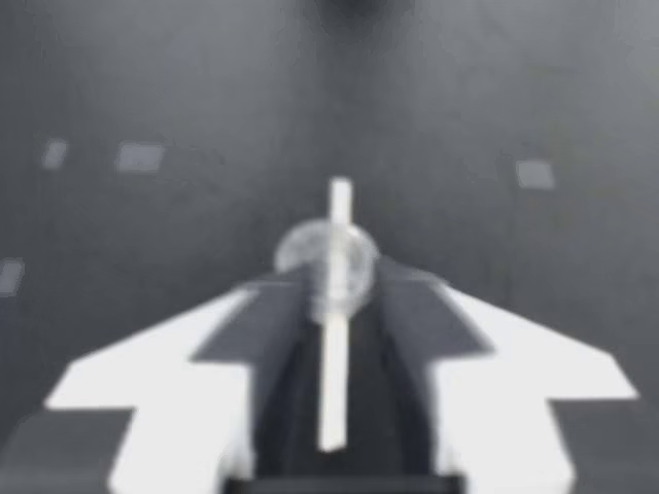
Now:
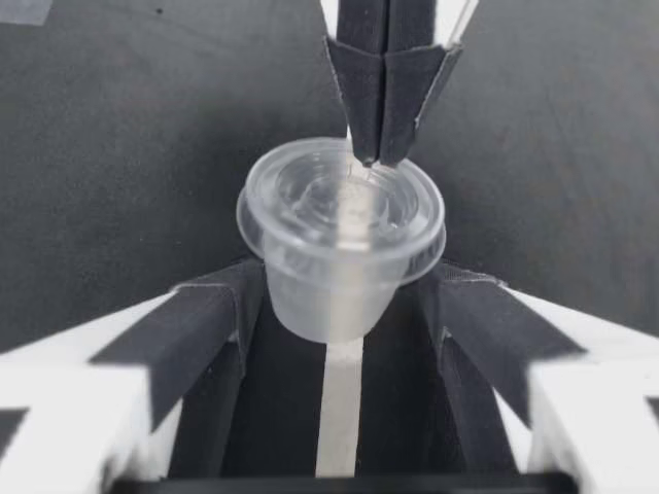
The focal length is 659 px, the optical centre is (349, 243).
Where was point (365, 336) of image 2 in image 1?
[346, 321]
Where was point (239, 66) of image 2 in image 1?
[269, 184]
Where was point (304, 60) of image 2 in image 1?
[305, 178]
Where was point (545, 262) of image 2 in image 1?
[446, 279]
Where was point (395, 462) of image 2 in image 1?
[366, 382]
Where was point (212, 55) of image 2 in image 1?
[253, 179]
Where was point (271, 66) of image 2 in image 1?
[287, 183]
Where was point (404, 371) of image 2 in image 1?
[368, 338]
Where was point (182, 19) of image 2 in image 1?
[235, 160]
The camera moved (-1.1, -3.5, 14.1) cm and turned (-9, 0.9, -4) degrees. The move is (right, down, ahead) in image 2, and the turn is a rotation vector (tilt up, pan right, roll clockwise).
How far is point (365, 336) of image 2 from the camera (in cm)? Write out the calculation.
Match in image 1: (346, 321)
Lens distortion: small
With the camera's turn undone = (346, 321) rotated by (9, -0.9, 4) degrees = (334, 216)
Shift in y = 216 - 336 = -120 px
Pixels from centre = 216 - 243 = -27 px
Depth = (focal length * move down - pixels from centre * move ahead) / shift = (659 * (-3.5) - (-27) * 14.1) / (-120) = (-2306.5 - (-380.7)) / (-120) = -1925.8 / (-120) = 16.0 cm
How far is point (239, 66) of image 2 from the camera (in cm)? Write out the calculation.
Match in image 1: (269, 184)
Lens distortion: small
With the camera's turn undone = (269, 184) rotated by (9, -0.9, 4) degrees = (264, 71)
Shift in x = 264 - 239 = 25 px
Pixels from centre = 264 - 349 = -85 px
Depth = (focal length * move right - pixels from centre * move ahead) / shift = (659 * (-1.1) - (-85) * 14.1) / 25 = (-724.9 - (-1198.5)) / 25 = 473.6 / 25 = 18.9 cm
